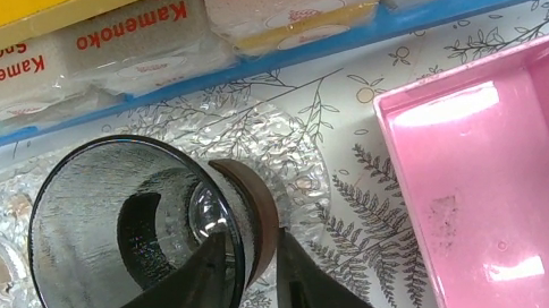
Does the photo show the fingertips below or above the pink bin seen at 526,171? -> below
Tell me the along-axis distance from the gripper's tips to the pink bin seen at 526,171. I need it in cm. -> 5.9 centimetres
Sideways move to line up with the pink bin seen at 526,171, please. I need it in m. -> 0.130 metres right
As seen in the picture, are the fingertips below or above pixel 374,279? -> above
